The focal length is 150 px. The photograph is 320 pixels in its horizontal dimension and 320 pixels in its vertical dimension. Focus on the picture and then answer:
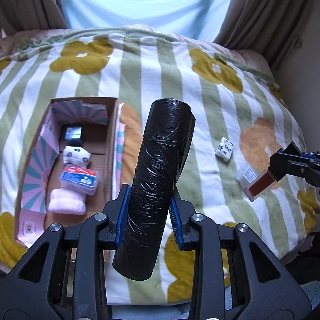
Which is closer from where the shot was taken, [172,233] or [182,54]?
[172,233]

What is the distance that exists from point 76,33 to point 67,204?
780 mm

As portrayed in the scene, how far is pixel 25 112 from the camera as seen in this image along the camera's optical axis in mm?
311

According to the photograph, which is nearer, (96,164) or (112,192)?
(112,192)

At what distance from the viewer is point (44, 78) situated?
348mm

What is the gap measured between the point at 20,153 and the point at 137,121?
1.154 ft

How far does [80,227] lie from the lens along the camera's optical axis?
67 mm

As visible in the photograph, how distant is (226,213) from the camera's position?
34.8cm

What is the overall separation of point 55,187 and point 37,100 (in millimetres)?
294

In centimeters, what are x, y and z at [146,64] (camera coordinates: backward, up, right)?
(-45.0, 33.1, -4.2)

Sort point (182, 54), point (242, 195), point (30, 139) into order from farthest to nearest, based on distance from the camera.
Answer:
point (182, 54), point (242, 195), point (30, 139)

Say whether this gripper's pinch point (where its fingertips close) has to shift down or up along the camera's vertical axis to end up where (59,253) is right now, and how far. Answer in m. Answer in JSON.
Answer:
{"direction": "down", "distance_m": 0.017}

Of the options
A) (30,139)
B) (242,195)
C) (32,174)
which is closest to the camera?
(32,174)

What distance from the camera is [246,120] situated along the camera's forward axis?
1.623ft

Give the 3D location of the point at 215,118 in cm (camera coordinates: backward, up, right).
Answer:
(-46.7, 13.4, 18.5)

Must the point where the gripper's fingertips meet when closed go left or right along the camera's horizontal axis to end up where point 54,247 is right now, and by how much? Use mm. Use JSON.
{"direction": "left", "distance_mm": 37}

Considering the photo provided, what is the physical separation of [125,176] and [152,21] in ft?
3.337

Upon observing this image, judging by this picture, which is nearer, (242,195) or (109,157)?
(109,157)

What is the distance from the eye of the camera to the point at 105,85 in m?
0.413

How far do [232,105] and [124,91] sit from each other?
1.265ft

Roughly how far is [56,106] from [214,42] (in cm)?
101.6

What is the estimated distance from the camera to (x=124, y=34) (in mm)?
495

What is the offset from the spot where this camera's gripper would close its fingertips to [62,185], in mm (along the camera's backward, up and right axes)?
(-131, -29, -191)

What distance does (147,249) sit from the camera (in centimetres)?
9.5

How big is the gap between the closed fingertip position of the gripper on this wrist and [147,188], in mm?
37

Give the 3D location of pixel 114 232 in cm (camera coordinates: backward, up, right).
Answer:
(-6.7, -3.7, -2.2)

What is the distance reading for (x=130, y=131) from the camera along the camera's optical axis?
1.287 feet
